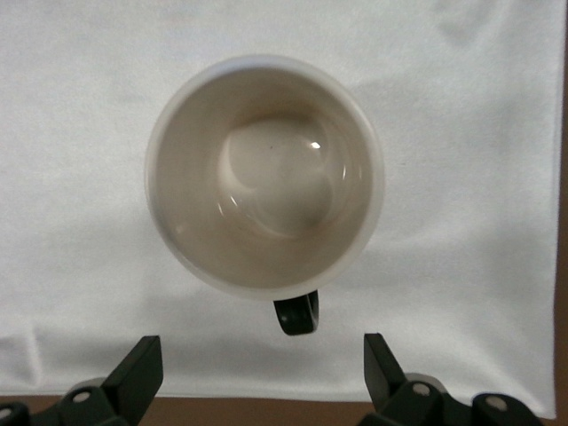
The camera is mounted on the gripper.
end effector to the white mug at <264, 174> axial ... 61 millimeters.
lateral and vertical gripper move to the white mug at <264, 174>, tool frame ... Left 2 millimeters and up 78 millimeters.
